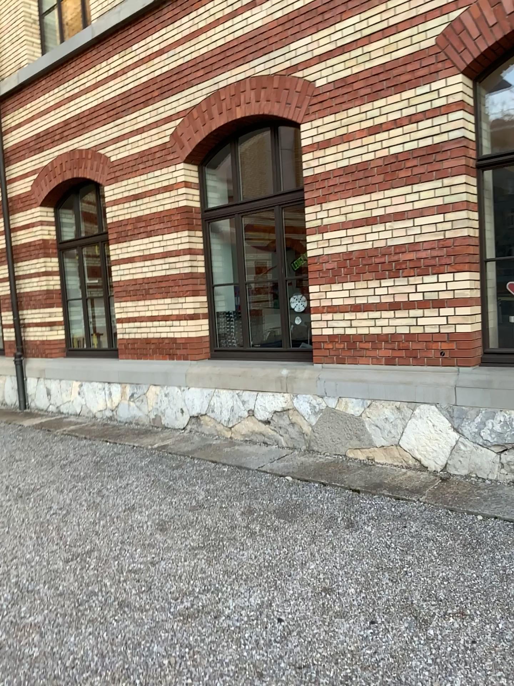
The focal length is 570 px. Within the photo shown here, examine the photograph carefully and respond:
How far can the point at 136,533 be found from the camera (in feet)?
13.3

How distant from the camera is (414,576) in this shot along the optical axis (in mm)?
3139

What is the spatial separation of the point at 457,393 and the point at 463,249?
1179 millimetres

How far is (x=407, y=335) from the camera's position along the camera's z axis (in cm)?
496

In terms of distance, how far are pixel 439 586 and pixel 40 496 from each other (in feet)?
11.4

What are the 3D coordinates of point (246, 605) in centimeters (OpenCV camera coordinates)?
(-5, 141, 297)

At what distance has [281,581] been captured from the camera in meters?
3.19

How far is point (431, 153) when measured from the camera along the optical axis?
4746 millimetres

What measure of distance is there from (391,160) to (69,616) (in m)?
4.21

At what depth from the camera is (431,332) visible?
481 centimetres

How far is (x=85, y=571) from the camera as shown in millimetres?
3535

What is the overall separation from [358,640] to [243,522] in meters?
1.59

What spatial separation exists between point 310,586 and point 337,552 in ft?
1.48

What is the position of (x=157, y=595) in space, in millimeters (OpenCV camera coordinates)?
(-545, 1442, 3166)

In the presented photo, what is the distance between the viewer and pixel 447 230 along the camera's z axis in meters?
4.70

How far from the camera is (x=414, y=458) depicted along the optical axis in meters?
4.89

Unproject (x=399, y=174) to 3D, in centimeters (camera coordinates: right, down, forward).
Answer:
(124, -140, 493)
